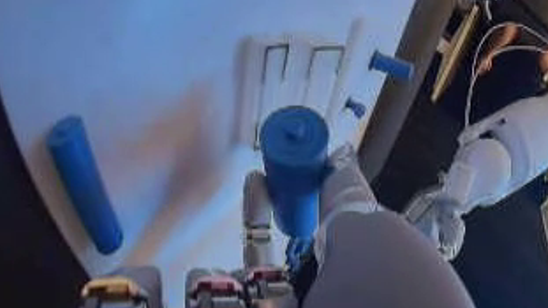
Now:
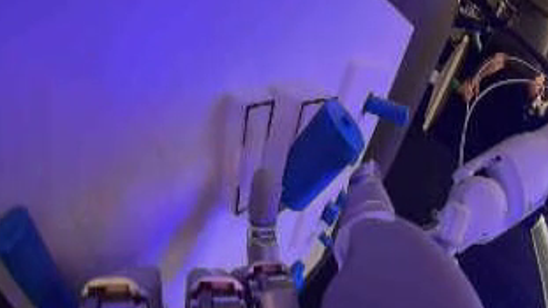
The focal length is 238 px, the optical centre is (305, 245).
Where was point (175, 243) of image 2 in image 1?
[198, 174]
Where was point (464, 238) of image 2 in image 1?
[468, 198]
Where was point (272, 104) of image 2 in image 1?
[286, 47]
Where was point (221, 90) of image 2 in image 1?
[243, 34]
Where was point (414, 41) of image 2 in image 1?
[419, 4]
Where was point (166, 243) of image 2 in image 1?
[190, 172]
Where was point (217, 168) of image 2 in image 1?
[238, 105]
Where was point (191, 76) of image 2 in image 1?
[218, 19]
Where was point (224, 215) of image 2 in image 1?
[243, 151]
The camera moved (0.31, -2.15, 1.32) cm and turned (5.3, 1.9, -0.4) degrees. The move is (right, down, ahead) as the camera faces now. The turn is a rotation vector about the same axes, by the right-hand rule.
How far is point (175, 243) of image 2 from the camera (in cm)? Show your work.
Same point in image 1: (198, 174)
Lens distortion: too large to triangulate
Depth ~ 11.8 cm
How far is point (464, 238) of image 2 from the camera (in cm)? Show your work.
Same point in image 1: (468, 198)
Lens distortion: too large to triangulate
Depth ~ 32.8 cm
